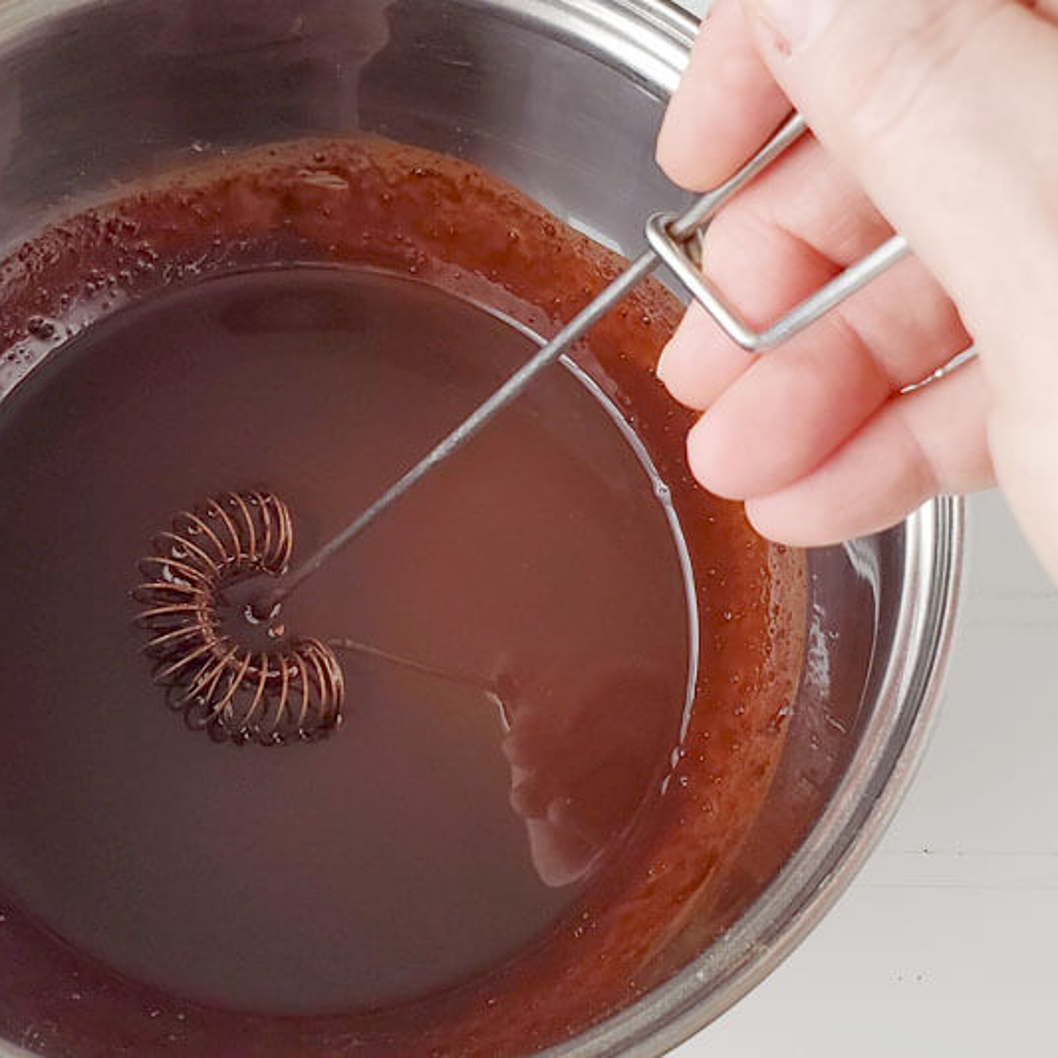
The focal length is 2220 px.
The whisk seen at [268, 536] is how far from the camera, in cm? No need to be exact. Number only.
36
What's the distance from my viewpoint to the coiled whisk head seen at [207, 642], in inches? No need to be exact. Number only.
14
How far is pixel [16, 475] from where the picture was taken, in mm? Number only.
370
